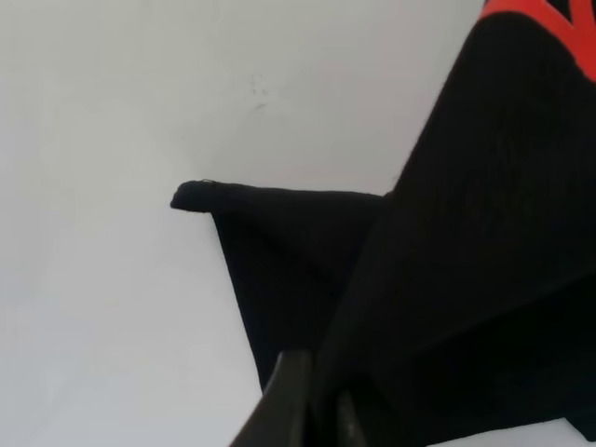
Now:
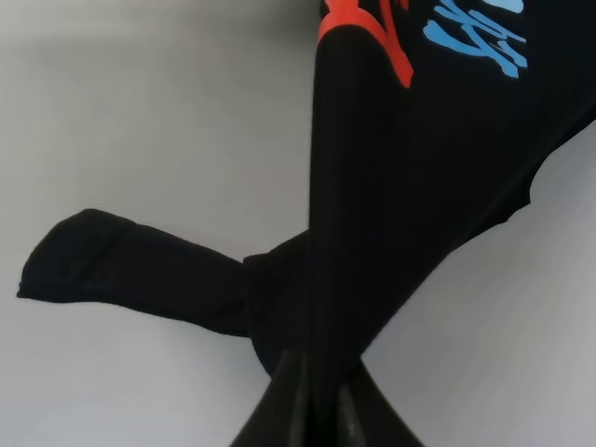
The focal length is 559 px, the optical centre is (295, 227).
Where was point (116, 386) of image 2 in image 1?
out of view
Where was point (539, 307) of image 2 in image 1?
out of view
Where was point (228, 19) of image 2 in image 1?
out of view
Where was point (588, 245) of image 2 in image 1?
out of view
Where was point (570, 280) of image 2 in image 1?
out of view
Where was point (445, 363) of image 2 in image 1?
out of view
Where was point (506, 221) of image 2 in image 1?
out of view
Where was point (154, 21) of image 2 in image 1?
out of view
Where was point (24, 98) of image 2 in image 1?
out of view
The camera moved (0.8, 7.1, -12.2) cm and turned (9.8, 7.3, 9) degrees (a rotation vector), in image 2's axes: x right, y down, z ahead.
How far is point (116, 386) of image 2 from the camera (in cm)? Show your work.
In image 1: out of view, so can't triangulate
Depth by eye ≈ 34.4 cm
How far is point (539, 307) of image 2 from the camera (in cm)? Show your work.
In image 1: out of view, so can't triangulate
Depth by eye ≈ 40.7 cm
